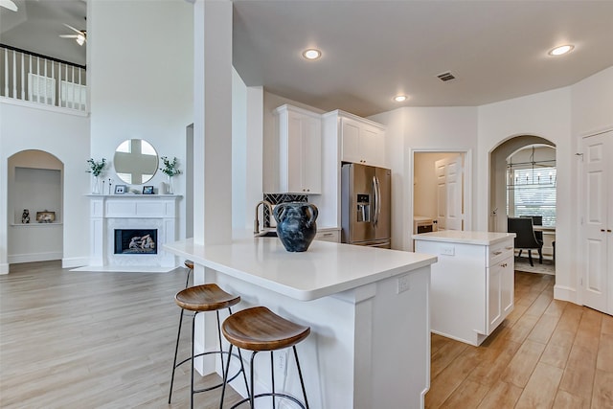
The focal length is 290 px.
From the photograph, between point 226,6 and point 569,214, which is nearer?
point 226,6

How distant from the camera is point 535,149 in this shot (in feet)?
23.2

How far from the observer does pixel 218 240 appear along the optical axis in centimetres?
201

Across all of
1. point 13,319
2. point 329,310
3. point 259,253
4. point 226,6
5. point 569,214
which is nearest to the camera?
point 329,310

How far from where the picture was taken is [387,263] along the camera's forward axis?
1377 millimetres

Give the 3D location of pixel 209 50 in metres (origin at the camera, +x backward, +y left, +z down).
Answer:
(-2.00, 0.67, -1.06)

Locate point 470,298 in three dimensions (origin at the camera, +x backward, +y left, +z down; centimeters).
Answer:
(-246, -139, 79)

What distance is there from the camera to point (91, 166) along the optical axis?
18.2ft

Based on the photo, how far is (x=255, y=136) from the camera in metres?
3.69

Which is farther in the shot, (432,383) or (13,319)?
(13,319)

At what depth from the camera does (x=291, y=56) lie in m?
2.93

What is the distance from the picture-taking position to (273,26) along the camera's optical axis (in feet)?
7.94

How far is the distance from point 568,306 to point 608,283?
0.48m

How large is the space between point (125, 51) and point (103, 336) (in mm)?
5461

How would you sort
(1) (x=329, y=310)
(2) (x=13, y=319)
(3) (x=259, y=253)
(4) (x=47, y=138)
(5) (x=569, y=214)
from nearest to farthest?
1. (1) (x=329, y=310)
2. (3) (x=259, y=253)
3. (2) (x=13, y=319)
4. (5) (x=569, y=214)
5. (4) (x=47, y=138)

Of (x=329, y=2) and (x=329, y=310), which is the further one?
(x=329, y=2)

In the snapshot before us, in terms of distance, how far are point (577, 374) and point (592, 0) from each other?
2673 mm

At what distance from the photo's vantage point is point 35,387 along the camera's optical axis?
1.92 m

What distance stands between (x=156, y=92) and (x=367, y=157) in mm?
4437

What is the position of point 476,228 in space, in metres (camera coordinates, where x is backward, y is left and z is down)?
(-4.48, -2.61, 0.37)

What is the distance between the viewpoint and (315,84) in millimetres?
3645

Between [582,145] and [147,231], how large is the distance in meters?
6.94

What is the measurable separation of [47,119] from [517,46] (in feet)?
23.4
